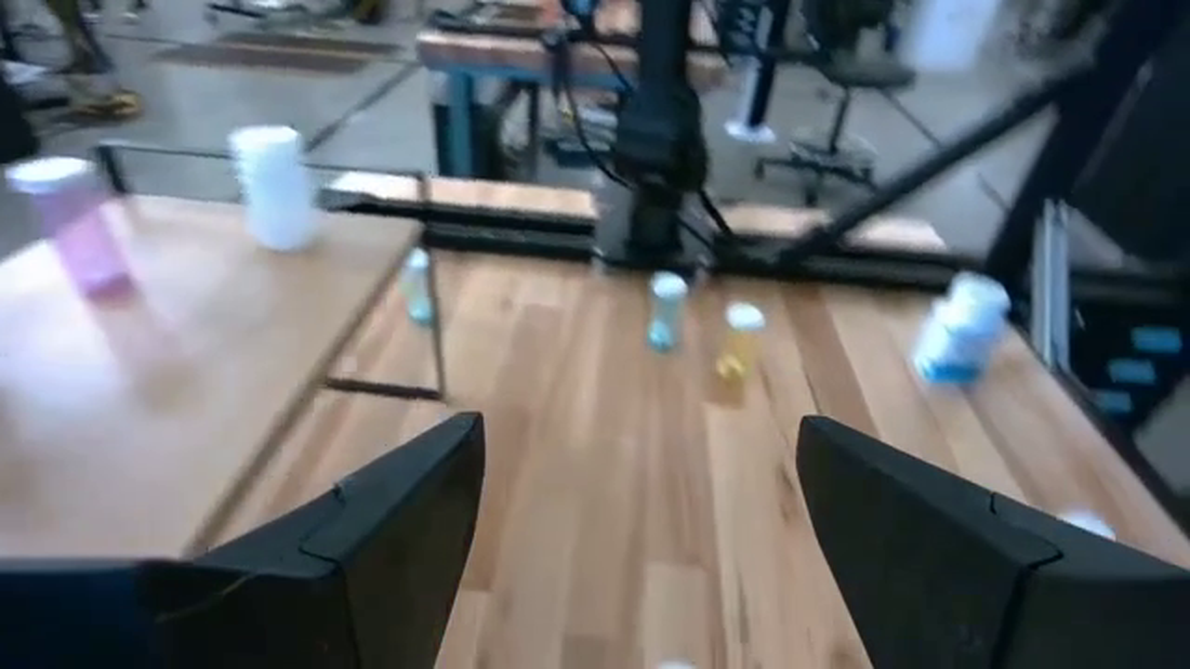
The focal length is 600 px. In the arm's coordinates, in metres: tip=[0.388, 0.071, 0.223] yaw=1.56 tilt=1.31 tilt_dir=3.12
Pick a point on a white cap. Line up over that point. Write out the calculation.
White cap: at (39, 175)
Spot straight below the gripper: below the image
Gap right in the image ≈ -0.257 m
Gap up in the image ≈ 0.176 m
Image right, in the arm's axes = (cos(yaw), sin(yaw)) = (cos(1.56), sin(1.56)) = (0.011, 1.000)
Image up, in the arm's axes = (-sin(yaw), cos(yaw)) = (-1.000, 0.011)
Move = gap right · image right + gap up · image up = -0.257 · (0.011, 1.000) + 0.176 · (-1.000, 0.011) = (-0.179, -0.255) m
New position = tip + move = (0.388, 0.071) + (-0.179, -0.255) = (0.209, -0.184) m
Length of the move = √((-0.179)² + (-0.255)²) = 0.312 m
Lined up before moving (within 0.02 m)? 0.312 ≥ 0.02, so no
